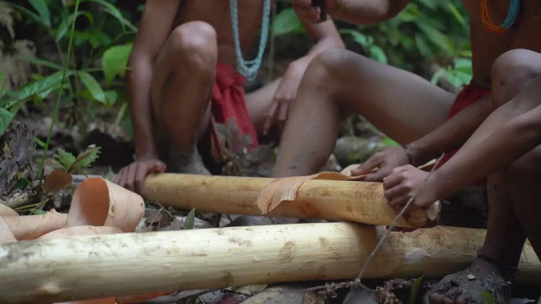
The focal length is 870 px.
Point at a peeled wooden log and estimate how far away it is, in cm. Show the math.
Location: (286, 198)
Endpoints: (148, 185), (438, 211)
Size in the image = √((438 - 148)² + (211 - 185)²) = 291 px
Real size ≈ 69.7 cm
Distance = focal length × real size / size in the image = 870 × 69.7 / 291 = 208.4 cm
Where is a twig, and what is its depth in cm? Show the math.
Location: (378, 245)
Endpoints: (333, 290), (444, 153)
Size in the image = √((444 - 333)² + (290 - 153)²) = 176 px
Real size ≈ 37.1 cm
Distance = focal length × real size / size in the image = 870 × 37.1 / 176 = 183.4 cm
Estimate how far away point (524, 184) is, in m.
1.857
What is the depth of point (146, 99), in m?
2.747
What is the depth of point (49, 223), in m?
1.970
